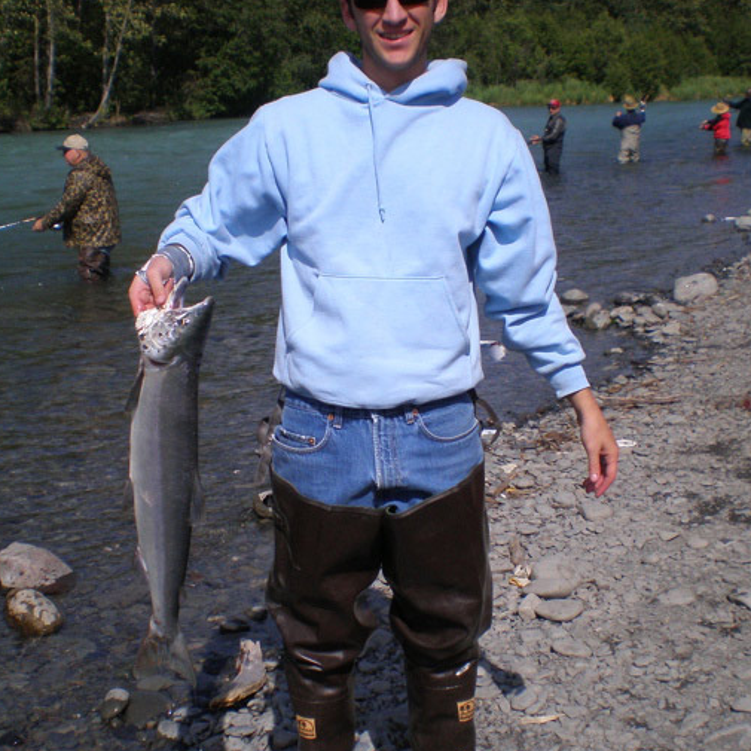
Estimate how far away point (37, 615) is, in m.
5.457
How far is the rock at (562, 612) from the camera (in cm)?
474.6
